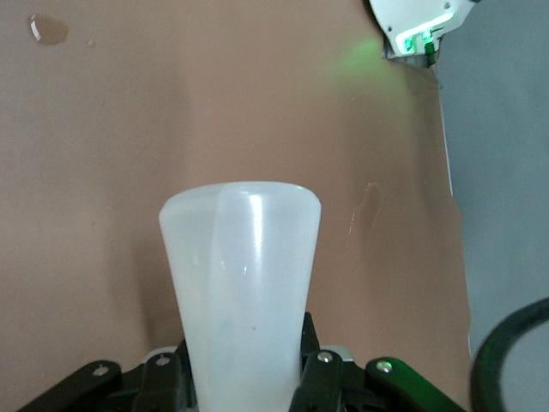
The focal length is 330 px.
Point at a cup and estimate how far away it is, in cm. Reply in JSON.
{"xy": [241, 238], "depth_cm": 11.3}
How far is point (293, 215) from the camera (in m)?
0.121
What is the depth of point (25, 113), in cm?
21.0
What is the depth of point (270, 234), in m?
0.116
